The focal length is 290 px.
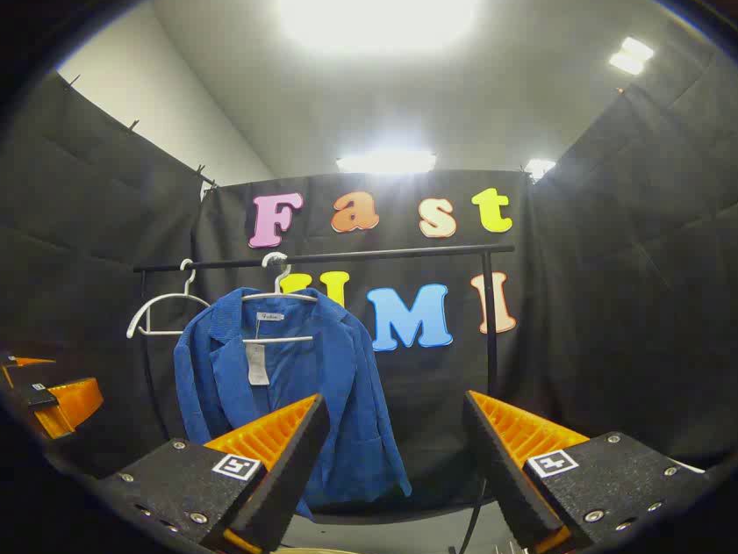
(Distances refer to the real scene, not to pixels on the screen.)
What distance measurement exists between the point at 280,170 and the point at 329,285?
2.546m

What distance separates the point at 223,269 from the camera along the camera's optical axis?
121.8 centimetres

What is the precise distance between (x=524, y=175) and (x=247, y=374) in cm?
160.7

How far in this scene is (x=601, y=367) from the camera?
62.6cm

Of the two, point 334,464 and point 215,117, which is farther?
point 215,117

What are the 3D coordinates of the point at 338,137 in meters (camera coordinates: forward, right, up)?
(2.549, -0.349, 1.618)

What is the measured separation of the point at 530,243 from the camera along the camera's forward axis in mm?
1180

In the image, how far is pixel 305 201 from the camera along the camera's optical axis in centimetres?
132.6

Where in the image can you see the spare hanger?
(165, 312)

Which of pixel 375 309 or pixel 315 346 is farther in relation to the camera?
pixel 375 309

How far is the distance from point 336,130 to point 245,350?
270.1cm

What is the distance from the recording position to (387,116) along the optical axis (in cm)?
225.4

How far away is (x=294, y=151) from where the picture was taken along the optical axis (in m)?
2.723

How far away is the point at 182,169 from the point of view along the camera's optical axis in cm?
119.7

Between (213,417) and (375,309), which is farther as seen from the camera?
(375,309)

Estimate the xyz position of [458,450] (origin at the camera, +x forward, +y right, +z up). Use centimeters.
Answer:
(90.1, 34.4, -81.8)

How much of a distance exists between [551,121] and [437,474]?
334.0 centimetres

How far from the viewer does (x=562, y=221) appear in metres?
0.925
